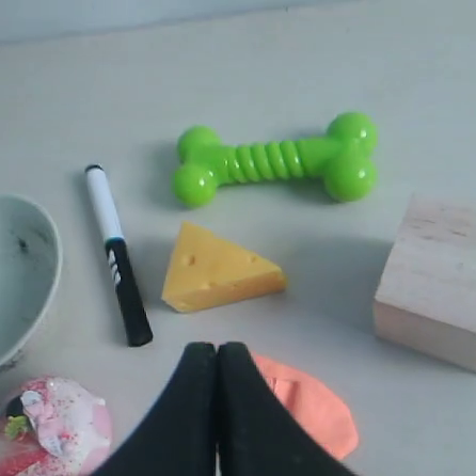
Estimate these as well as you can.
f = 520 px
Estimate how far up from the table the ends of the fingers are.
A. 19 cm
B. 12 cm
A. 19 cm
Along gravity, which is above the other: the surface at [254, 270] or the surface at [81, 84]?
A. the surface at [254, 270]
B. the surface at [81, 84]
A. the surface at [254, 270]
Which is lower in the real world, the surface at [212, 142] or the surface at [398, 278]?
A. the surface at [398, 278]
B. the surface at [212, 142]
B. the surface at [212, 142]
